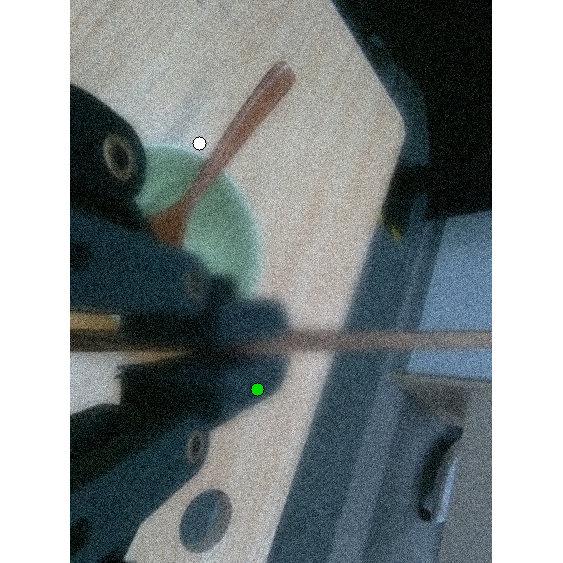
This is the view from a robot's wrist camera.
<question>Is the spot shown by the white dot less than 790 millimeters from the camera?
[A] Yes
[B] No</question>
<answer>A</answer>
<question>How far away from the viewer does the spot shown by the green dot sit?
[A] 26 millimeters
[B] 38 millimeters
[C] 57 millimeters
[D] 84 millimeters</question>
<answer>D</answer>
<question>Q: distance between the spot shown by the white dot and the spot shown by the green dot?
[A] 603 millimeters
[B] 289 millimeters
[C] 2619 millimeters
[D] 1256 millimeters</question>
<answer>B</answer>
